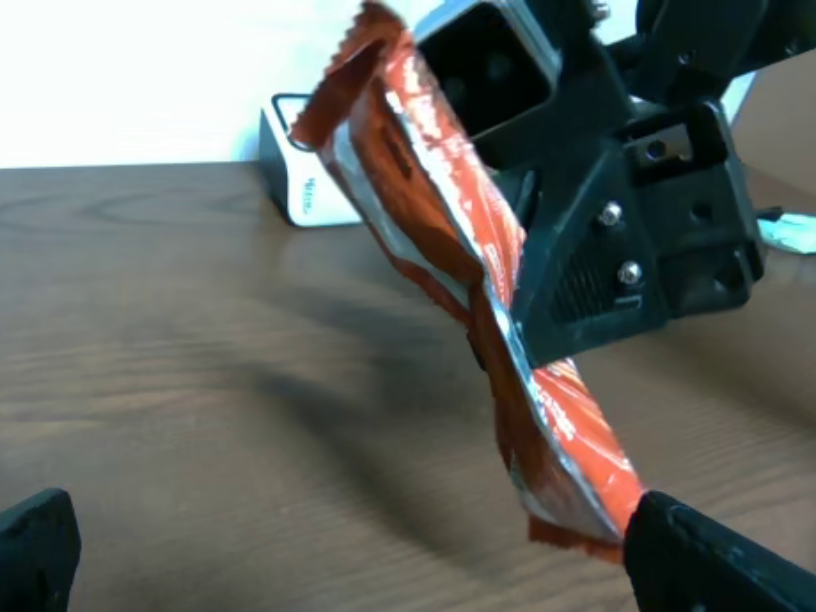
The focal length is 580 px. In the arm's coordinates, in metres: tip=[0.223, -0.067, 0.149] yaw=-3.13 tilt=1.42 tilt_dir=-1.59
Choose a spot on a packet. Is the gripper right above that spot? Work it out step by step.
Packet: pixel (376, 123)
Where the gripper would land: below the picture
Gap right in the picture ≈ 0.002 m
Gap up in the picture ≈ 0.093 m
Picture right, in the arm's axes = (cos(yaw), sin(yaw)) = (cos(-3.13), sin(-3.13)) = (-1.000, -0.012)
Picture up, in the arm's axes = (-sin(yaw), cos(yaw)) = (0.012, -1.000)
Move = gap right × picture right + gap up × picture up = 0.002 × (-1.000, -0.012) + 0.093 × (0.012, -1.000) = (-0.001, -0.093) m
New position = tip + move = (0.223, -0.067) + (-0.001, -0.093) = (0.222, -0.160) m
Length of the move = √((-0.001)² + (-0.093)²) = 0.093 m
Lined up (within 0.02 m)? 0.093 ≥ 0.02, so no
